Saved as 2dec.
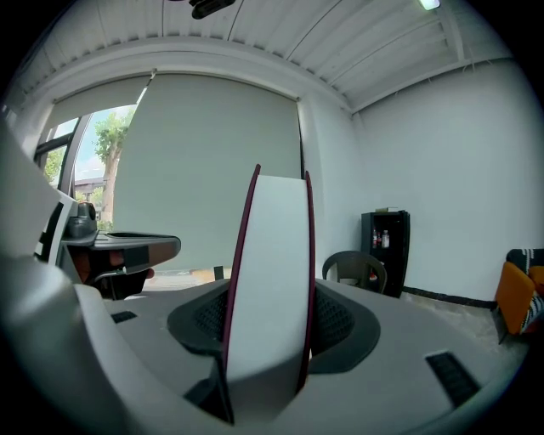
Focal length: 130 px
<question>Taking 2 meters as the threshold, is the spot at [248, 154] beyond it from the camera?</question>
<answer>no</answer>
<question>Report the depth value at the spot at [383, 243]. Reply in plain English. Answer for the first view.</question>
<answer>The photo places the spot at [383, 243] at a depth of 1.106 meters.</answer>
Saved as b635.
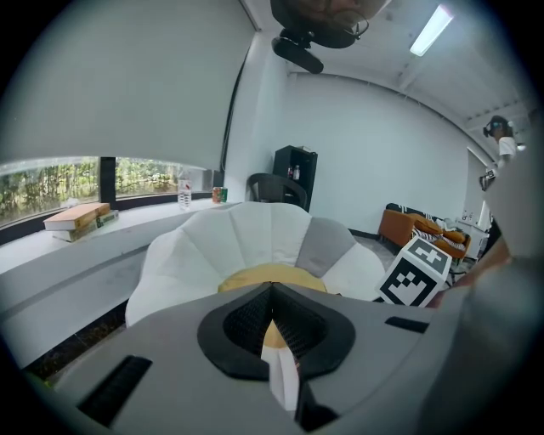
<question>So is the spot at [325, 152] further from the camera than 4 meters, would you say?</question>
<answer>no</answer>
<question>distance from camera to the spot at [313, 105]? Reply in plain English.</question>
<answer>The photo places the spot at [313, 105] at a depth of 1.671 meters.</answer>
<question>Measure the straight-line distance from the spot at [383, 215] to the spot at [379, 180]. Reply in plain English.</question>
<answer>The actual distance between the spot at [383, 215] and the spot at [379, 180] is close to 0.576 meters.</answer>
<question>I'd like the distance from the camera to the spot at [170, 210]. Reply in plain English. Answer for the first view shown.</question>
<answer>Looking through the camera, the spot at [170, 210] is about 0.810 meters away.</answer>
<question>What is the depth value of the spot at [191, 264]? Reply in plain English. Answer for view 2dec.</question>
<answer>Judging by eye, the spot at [191, 264] is 0.863 meters from the camera.</answer>
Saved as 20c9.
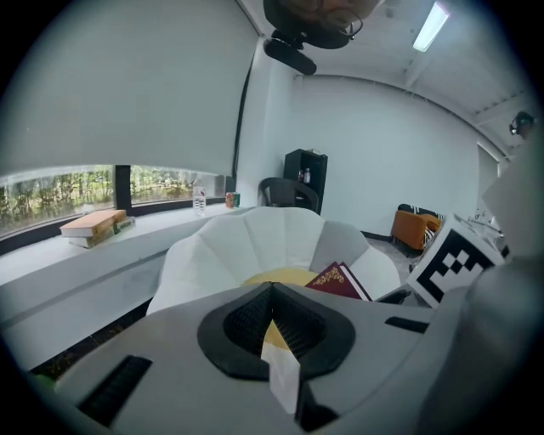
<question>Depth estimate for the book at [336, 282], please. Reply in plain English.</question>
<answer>The estimated depth of the book at [336, 282] from the camera is 0.165 meters.</answer>
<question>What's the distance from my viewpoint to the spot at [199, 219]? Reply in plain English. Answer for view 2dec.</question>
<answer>Judging by eye, the spot at [199, 219] is 0.915 meters from the camera.</answer>
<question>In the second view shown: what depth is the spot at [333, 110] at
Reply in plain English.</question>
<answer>The spot at [333, 110] is at a depth of 1.618 meters.</answer>
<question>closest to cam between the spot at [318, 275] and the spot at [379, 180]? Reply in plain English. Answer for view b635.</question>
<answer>When the spot at [318, 275] and the spot at [379, 180] are compared by distance to the camera, the closer is the spot at [318, 275].</answer>
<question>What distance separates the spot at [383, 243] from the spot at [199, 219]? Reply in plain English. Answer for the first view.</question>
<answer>The spot at [383, 243] and the spot at [199, 219] are 1.785 meters apart.</answer>
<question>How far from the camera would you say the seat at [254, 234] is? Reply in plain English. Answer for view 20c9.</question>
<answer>The seat at [254, 234] lies at roughly 0.631 meters from the camera.</answer>
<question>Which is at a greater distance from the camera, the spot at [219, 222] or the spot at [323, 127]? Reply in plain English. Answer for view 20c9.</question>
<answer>For the spot at [219, 222] versus the spot at [323, 127], the deeper object is the spot at [323, 127].</answer>
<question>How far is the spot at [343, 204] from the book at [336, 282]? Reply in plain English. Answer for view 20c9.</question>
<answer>Taking depth into account, the spot at [343, 204] and the book at [336, 282] are 2.039 meters apart.</answer>
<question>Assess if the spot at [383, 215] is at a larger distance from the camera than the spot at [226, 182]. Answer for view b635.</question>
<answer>yes</answer>
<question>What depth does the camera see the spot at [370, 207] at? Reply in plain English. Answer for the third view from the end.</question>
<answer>The photo places the spot at [370, 207] at a depth of 1.621 meters.</answer>
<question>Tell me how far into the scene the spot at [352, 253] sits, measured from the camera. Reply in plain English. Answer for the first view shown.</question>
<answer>From the lens, the spot at [352, 253] is about 1.118 meters away.</answer>
